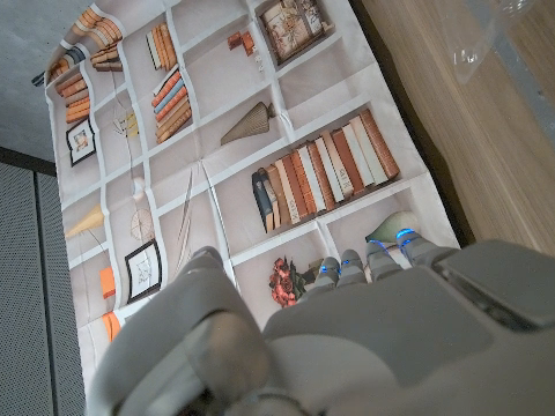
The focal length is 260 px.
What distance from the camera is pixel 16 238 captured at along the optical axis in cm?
116.0

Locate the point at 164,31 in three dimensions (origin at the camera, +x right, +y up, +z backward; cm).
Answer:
(-29.3, 41.9, -68.7)

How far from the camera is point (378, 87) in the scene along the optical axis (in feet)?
1.556

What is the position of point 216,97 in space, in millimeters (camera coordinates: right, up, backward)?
(-144, 239, -619)

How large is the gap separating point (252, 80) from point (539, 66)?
1.628 feet

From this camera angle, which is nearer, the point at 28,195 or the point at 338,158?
the point at 338,158

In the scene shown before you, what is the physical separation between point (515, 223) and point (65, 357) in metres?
1.622

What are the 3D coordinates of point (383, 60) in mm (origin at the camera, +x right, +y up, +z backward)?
(210, 269, -524)

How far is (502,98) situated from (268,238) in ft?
1.214

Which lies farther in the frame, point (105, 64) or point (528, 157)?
point (105, 64)

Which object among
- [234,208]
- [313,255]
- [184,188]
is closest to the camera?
[313,255]

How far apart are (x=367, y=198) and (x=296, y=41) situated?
14.22 inches

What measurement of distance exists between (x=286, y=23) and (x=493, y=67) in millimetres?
458

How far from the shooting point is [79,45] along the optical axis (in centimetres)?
77.4

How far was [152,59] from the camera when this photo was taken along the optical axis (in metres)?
0.692

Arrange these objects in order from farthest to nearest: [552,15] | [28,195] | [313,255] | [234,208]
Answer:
1. [28,195]
2. [234,208]
3. [313,255]
4. [552,15]

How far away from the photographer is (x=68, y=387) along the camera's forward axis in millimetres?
1108

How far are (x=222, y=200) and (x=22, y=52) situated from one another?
0.987 m

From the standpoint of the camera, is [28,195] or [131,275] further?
[28,195]

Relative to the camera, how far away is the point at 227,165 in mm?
560

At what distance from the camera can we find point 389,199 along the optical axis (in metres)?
0.430

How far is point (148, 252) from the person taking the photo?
58.7cm

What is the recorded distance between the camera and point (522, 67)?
22.1 cm
